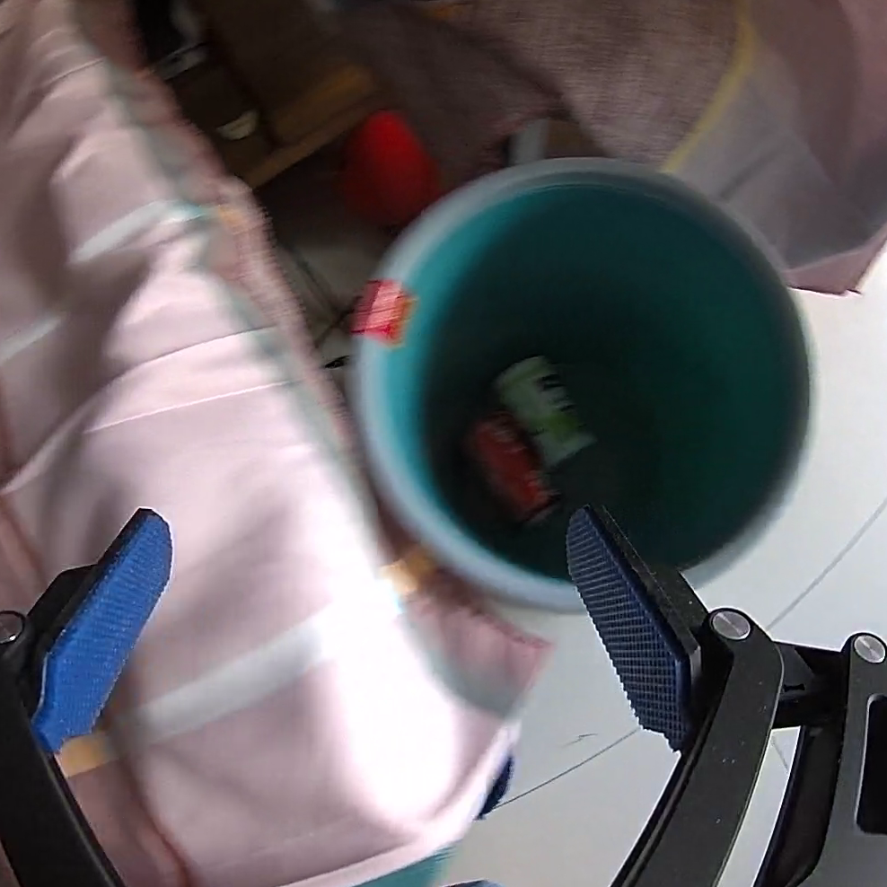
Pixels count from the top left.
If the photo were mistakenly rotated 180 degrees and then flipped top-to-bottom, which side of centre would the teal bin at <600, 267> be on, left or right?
left
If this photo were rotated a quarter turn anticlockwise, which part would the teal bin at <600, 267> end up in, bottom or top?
top
